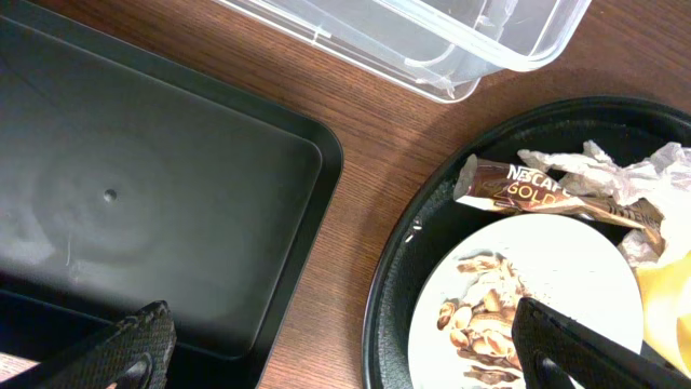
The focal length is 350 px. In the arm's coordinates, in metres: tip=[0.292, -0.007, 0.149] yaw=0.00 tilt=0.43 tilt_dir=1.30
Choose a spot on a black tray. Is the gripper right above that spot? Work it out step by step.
Black tray: pixel (632, 125)
Going straight down, the gripper lands at: (318, 234)
Error right in the image ≈ 0.253 m
Error up in the image ≈ 0.084 m
Image right, in the arm's axes = (cos(yaw), sin(yaw)) = (cos(0.00), sin(0.00)) = (1.000, 0.000)
Image up, in the arm's axes = (-sin(yaw), cos(yaw)) = (0.000, 1.000)
Move = error right * image right + error up * image up = 0.253 * (1.000, 0.000) + 0.084 * (0.000, 1.000) = (0.253, 0.084) m
Goal = tip + move = (0.292, -0.007) + (0.253, 0.084) = (0.545, 0.077) m
Length of the move = sqrt(0.253^2 + 0.084^2) = 0.267 m
Lined up (within 0.02 m)? 0.267 >= 0.02, so no
